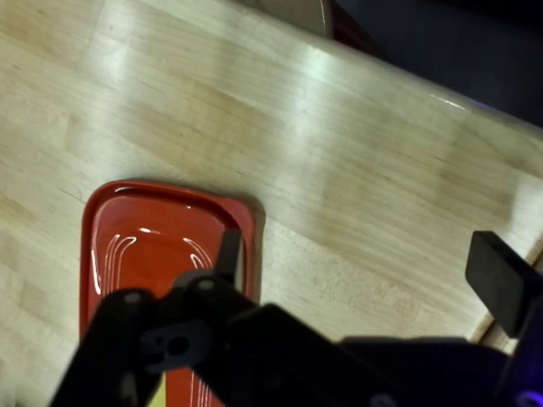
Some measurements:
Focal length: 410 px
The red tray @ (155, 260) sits 252 mm from the camera.
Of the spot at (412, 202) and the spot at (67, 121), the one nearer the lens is the spot at (412, 202).
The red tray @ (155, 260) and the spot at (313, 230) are 98 mm apart.
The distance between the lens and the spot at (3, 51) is 274 mm.
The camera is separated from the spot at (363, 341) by 98 mm.
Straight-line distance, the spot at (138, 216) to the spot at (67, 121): 82 mm.
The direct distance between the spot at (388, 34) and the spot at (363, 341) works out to 1006 mm.
